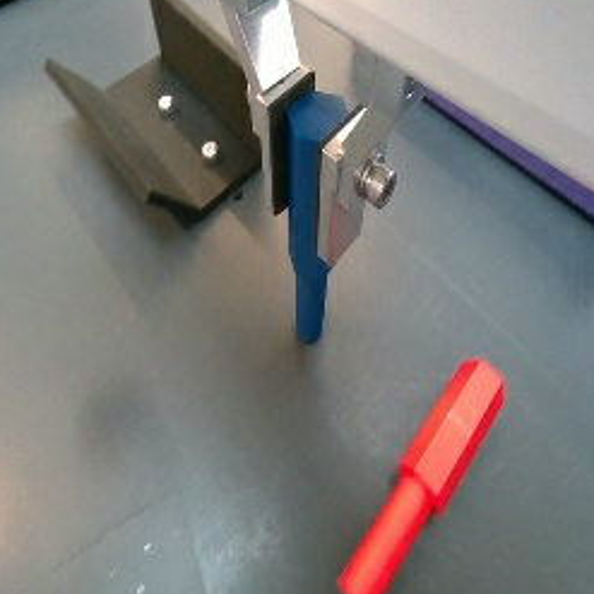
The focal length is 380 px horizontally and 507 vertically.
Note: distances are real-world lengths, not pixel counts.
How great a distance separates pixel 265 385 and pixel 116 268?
0.10 meters

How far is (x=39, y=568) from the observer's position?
0.15m

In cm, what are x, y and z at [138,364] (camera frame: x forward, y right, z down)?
(19.3, -8.2, 2.6)

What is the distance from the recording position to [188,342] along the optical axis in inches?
7.84

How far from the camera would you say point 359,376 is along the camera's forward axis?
7.66 inches

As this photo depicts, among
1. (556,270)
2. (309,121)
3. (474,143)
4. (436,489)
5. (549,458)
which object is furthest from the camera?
(474,143)

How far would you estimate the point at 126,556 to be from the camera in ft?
0.52

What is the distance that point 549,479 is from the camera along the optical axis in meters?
0.18

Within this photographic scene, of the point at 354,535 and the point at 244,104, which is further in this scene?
the point at 244,104

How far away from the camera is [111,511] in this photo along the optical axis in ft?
0.54

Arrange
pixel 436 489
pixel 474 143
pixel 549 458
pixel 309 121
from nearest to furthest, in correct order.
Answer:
pixel 309 121 → pixel 436 489 → pixel 549 458 → pixel 474 143

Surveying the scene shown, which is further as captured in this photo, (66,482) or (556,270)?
(556,270)

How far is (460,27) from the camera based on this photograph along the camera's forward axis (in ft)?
0.21

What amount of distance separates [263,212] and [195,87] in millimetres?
93

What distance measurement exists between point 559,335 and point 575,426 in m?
0.04

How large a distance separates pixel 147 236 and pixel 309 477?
0.14m

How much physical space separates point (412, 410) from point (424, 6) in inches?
5.94

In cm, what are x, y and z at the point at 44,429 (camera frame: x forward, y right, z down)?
(17.8, -12.2, 4.8)

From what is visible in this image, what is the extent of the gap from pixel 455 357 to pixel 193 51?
0.716 feet

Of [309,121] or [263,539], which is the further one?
[263,539]

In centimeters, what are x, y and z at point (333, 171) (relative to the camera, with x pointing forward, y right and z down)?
(11.6, 1.1, -2.9)

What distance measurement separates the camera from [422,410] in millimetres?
189

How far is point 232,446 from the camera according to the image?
7.02 inches
